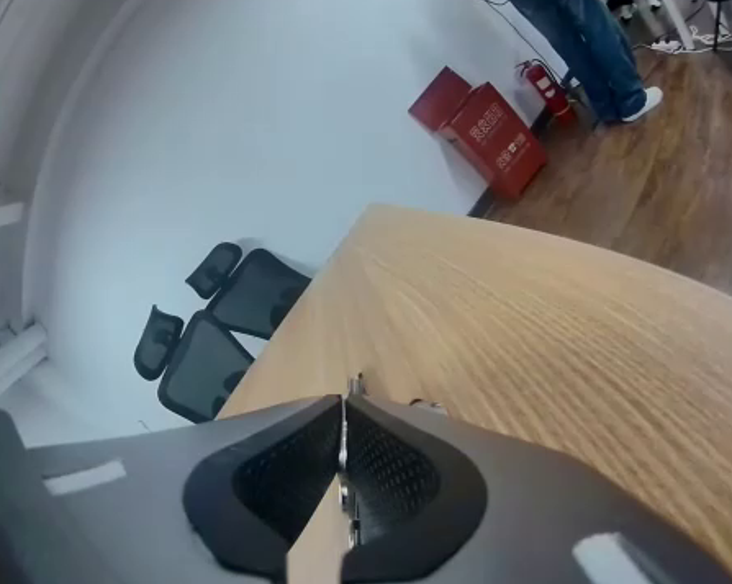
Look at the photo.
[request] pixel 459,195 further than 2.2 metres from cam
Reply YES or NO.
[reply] NO
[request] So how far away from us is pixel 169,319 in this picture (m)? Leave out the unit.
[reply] 0.721
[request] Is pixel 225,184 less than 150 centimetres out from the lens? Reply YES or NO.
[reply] YES
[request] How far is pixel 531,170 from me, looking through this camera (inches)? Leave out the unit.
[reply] 40.4
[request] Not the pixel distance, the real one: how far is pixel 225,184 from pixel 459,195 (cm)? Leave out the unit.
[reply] 111.7
